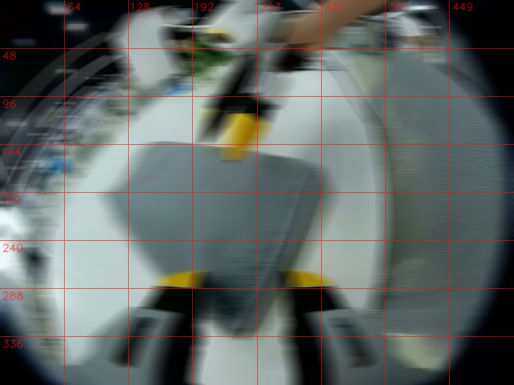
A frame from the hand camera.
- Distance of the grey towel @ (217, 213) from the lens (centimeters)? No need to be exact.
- 18 centimeters.
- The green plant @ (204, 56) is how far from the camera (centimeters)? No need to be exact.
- I'd say 54 centimeters.
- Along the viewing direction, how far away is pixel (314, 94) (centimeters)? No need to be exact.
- Approximately 35 centimeters.
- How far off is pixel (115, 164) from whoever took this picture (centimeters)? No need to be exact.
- 41 centimeters.
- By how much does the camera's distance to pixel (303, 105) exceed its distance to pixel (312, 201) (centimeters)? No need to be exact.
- I'd say 15 centimeters.
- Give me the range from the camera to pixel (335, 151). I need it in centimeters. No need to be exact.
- It's about 21 centimeters away.
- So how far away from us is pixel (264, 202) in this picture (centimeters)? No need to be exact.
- It's 17 centimeters away.
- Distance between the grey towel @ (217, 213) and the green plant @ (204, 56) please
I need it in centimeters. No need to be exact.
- The distance is about 75 centimeters.
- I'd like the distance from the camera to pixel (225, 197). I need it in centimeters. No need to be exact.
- The depth is 18 centimeters.
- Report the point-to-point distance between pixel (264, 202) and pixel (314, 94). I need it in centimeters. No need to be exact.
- My estimate is 34 centimeters.
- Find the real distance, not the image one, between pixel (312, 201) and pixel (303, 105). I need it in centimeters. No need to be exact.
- Estimated: 26 centimeters.
